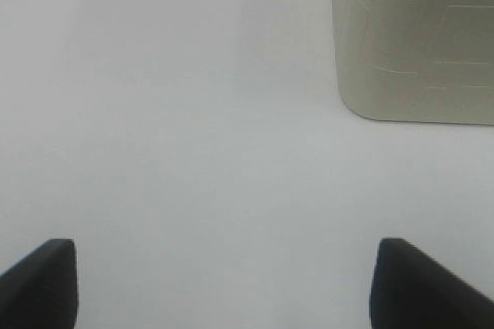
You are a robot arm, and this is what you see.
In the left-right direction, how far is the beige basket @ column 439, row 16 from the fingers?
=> right 13.5cm
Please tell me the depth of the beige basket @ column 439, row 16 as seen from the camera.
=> 31.3cm
